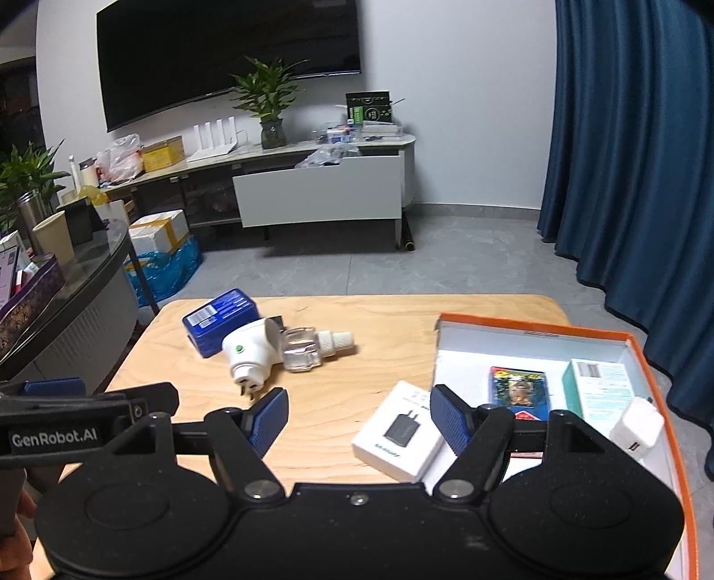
> is the camera less than 30 inches away from the low TV cabinet at (321,192)
Format: JSON
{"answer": false}
> is the camera less than 1.9 inches away from the point at (528,438)
Format: JSON
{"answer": false}
> is the camera less than 22 inches away from the colourful card pack at (518,391)
Format: JSON
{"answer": true}
> is the camera less than 6 inches away from the teal box at (600,388)
Format: JSON
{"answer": false}
> is the camera less than 6 inches away from the blue box at (221,320)
Format: JSON
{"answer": false}
> is the camera less than 7.5 inches away from the orange-rimmed white box at (599,345)
Format: JSON
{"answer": false}
> For the log: distance between the white charger carton at (400,431) and the plant at (268,103)? (in inches) Format: JSON
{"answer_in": 50.7}
